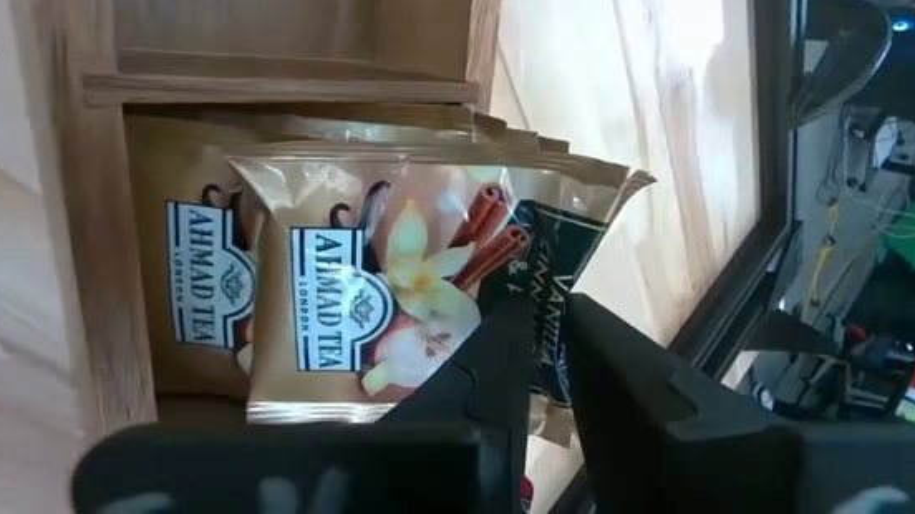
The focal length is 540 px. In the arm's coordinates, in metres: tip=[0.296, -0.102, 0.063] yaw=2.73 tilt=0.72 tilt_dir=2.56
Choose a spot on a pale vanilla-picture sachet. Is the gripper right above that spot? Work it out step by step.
Pale vanilla-picture sachet: pixel (385, 307)
Spot straight below the gripper: (362, 188)
Error right in the image ≈ -0.030 m (measured in the arm's xy plane; from this camera angle, the point appears right of the landing spot)
Error up in the image ≈ 0.008 m (measured in the arm's xy plane; from this camera angle, the point appears below the landing spot)
Image right, in the arm's axes = (cos(yaw), sin(yaw)) = (cos(2.73), sin(2.73)) = (-0.916, 0.400)
Image up, in the arm's axes = (-sin(yaw), cos(yaw)) = (-0.400, -0.916)
Move = error right × image right + error up × image up = -0.030 × (-0.916, 0.400) + 0.008 × (-0.400, -0.916) = (0.024, -0.019) m
New position = tip + move = (0.296, -0.102) + (0.024, -0.019) = (0.320, -0.121) m
Length of the move = √(0.024² + (-0.019)²) = 0.031 m
Lined up (within 0.02 m)? 0.031 ≥ 0.02, so no
